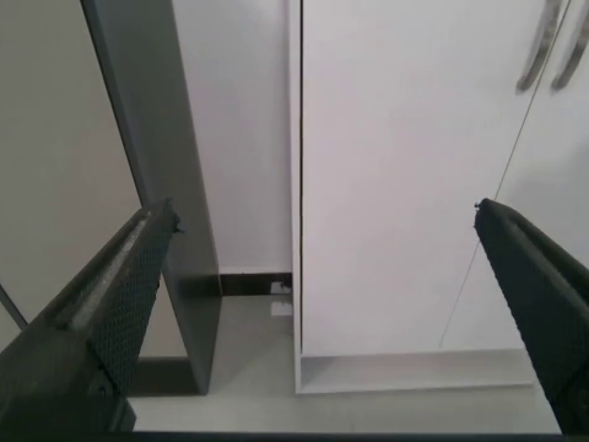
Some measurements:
pixel (144, 66) range from camera = 0.49m
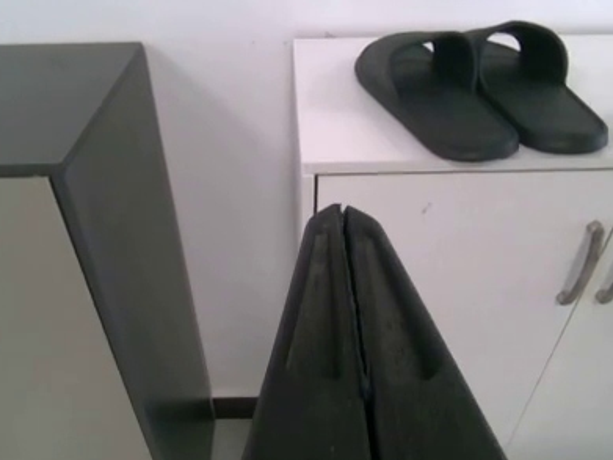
pixel (130, 426) range from camera = 0.57m
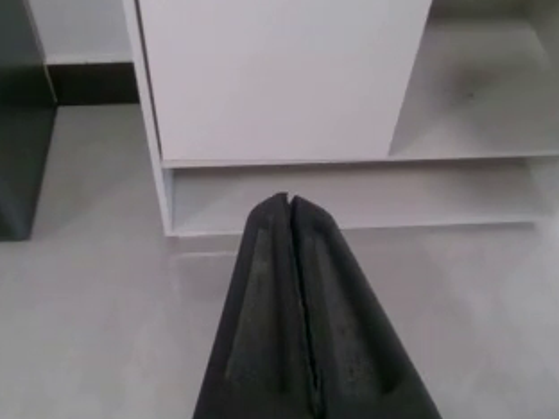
pixel (43, 233) range from camera = 0.75m
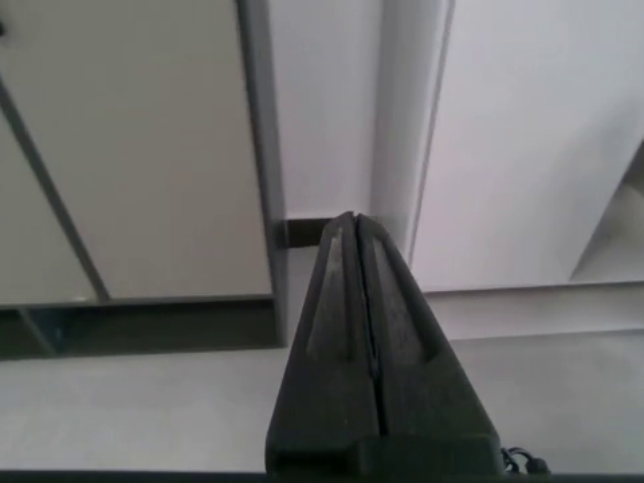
pixel (59, 105) range from camera = 0.46m
